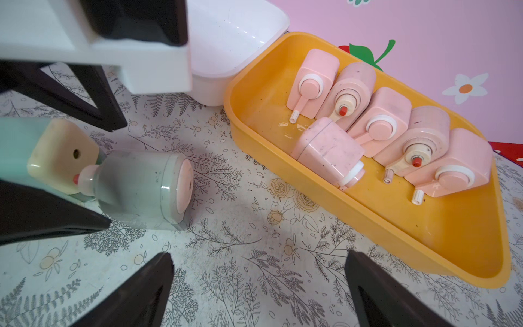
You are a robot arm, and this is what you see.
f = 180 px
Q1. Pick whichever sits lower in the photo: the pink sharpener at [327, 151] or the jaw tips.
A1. the jaw tips

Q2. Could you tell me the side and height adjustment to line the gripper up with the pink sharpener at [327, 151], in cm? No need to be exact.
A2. right by 7cm, up by 1cm

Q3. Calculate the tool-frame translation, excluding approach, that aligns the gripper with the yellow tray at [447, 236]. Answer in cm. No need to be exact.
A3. right by 25cm, down by 11cm

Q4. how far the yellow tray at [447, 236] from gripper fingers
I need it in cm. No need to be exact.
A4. 30cm

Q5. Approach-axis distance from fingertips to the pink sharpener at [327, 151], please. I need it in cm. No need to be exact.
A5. 12cm

